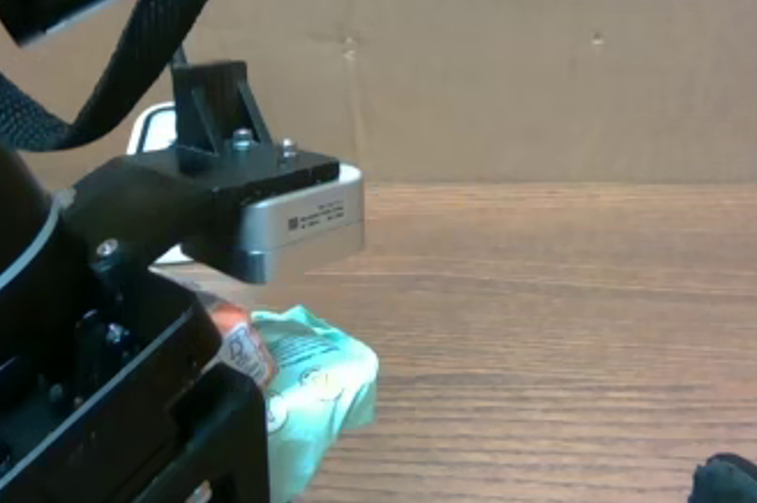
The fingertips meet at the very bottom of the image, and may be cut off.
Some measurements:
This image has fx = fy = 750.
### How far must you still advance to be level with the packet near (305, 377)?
Around 10.1 cm to go.

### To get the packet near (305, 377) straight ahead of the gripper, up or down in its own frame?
It's down in the gripper's frame.

